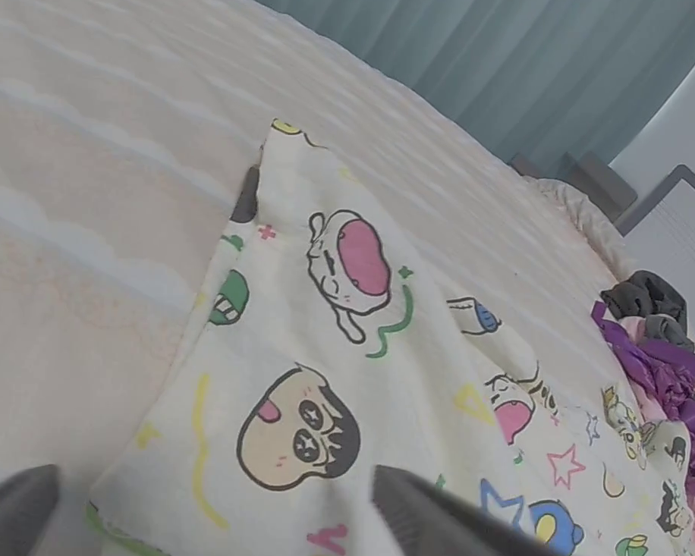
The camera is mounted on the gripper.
1. How far back from the lens is the point at (518, 149)? Use a full sentence.
The range from the camera to the point at (518, 149) is 1610 mm.
2. So how far is the point at (81, 209) from the point at (286, 360)? Use a full sentence.
The estimated distance from the point at (286, 360) to the point at (81, 209) is 92 mm.
3. distance from the point at (282, 169) to the point at (201, 496)? Use a full sentence.
A string stretched from the point at (282, 169) to the point at (201, 496) would measure 136 mm.
4. What's the distance to the point at (306, 354) from the camera position? Use a full sentence.
The point at (306, 354) has a depth from the camera of 141 mm.
5. For the point at (119, 490) and the point at (286, 360), which is farther from the camera? Use a full sentence.
Looking at the point at (119, 490) and the point at (286, 360), the one further back is the point at (286, 360).
6. Estimate the camera's range to the point at (81, 209). Use a full sentence.
The point at (81, 209) appears at a camera distance of 117 mm.
